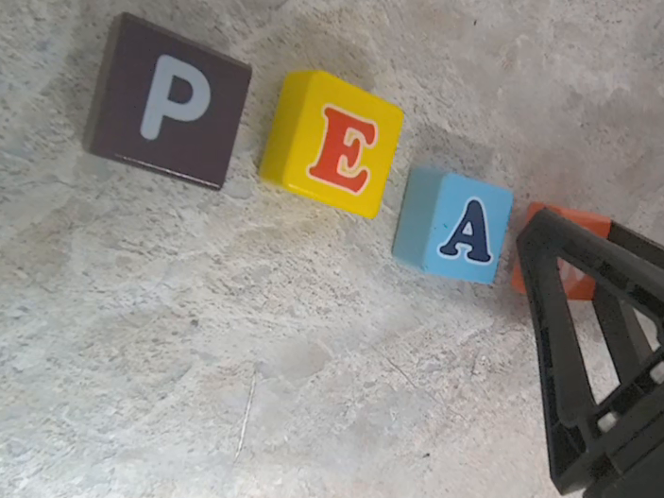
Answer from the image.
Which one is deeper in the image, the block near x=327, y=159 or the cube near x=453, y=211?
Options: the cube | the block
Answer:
the cube
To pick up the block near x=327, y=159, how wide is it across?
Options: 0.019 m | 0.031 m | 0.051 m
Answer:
0.031 m
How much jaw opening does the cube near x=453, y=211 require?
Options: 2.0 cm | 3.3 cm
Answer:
3.3 cm
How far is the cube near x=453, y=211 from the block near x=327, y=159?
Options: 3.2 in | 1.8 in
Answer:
1.8 in
